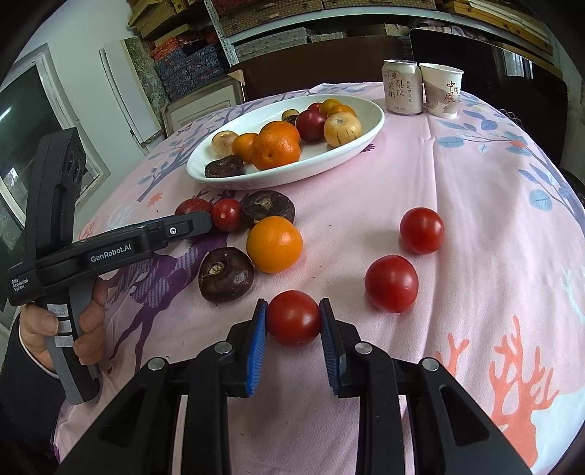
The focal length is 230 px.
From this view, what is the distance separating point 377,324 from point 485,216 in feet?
0.409

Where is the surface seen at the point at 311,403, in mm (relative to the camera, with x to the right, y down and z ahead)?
(9, 79, 96)

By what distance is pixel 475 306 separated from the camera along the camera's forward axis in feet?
0.317

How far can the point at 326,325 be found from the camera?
0.095 meters

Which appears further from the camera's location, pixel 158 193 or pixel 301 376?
pixel 158 193

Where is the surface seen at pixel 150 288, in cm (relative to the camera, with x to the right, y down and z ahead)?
(-13.6, 3.7, 18.1)

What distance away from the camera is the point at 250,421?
3.73 inches

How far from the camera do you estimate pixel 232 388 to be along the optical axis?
0.203 feet

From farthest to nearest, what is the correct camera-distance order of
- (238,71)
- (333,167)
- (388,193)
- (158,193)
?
(238,71) > (158,193) > (333,167) > (388,193)

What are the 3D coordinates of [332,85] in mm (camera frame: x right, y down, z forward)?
(99, -415, 455)

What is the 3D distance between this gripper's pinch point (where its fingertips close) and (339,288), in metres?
0.030

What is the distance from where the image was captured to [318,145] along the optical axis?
0.244 meters

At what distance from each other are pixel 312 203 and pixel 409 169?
0.103 metres

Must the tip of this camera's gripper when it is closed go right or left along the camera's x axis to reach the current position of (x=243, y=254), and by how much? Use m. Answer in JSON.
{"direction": "left", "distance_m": 0.035}

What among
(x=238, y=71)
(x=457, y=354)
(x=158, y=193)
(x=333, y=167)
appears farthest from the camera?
(x=238, y=71)

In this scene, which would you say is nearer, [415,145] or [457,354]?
[457,354]

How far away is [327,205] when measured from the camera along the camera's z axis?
18.4 cm

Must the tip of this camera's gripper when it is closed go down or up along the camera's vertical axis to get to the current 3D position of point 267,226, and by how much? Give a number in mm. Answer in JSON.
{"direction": "up", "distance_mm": 51}

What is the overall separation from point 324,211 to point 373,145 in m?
0.120

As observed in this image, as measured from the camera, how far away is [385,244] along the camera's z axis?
0.147 m

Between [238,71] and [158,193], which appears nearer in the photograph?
[158,193]

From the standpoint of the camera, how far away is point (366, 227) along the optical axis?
0.525 feet

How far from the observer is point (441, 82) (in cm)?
20.1

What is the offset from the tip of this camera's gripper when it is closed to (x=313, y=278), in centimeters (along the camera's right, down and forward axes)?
(1.2, -1.7, 1.6)

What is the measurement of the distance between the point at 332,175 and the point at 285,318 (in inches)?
5.98

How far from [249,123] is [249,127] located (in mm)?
10

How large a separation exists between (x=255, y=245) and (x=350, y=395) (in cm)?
10.1
